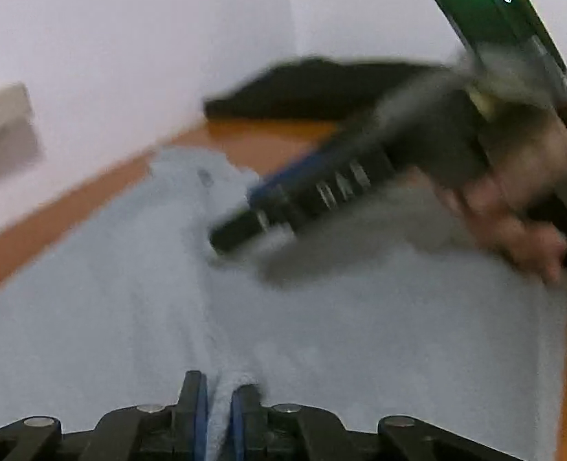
**Of the spot at pixel (407, 402) and the spot at pixel (44, 357), which has the smaller depth?**
The spot at pixel (407, 402).

**Which object lies further away from the lens, the spot at pixel (464, 165) or the spot at pixel (110, 167)?**
The spot at pixel (110, 167).

**distance from camera to the spot at pixel (273, 346)? (in cm)**
21.1 centimetres.

**What's the z-distance of the spot at pixel (216, 359) from the camera? (in cm)**
20.6 centimetres.

